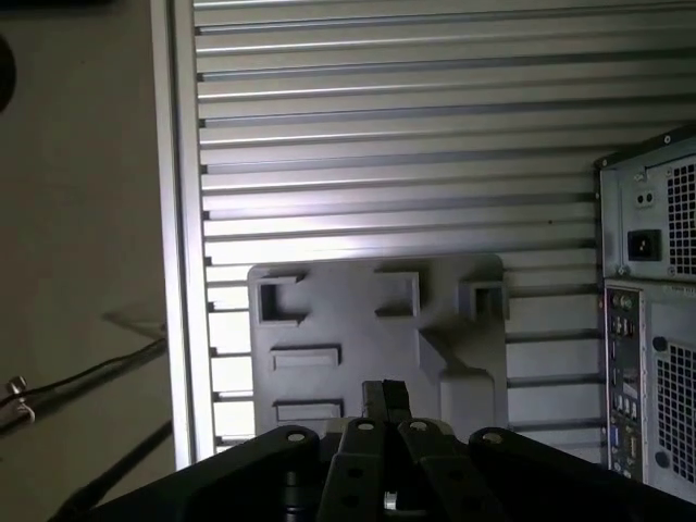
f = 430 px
Along the viewing direction, how far away is the grey holder plate seen at (375,327) (centimeters)? Leave out the unit. 36.4
So how far away from us is the spot at (102,172) in this picture (centimeters)? Leave out the unit. 116.0
If I'm looking through this camera, how far away is the spot at (422,434) (centimeters)? Leave out the unit. 11.6
From the camera, how far is the spot at (498,361) (centimeters)? Leave out the unit. 36.7
